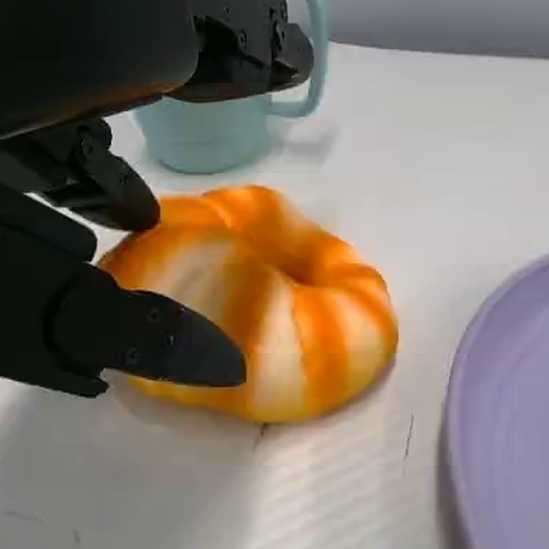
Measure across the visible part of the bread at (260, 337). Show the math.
Physical size ≈ 8.4 cm
Edges: (220, 189), (283, 423)
Size in the image = √((283 − 220)² + (423 − 189)²) = 242 px
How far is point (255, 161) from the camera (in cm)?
30.5
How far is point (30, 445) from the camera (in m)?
0.188
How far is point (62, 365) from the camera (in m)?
0.101
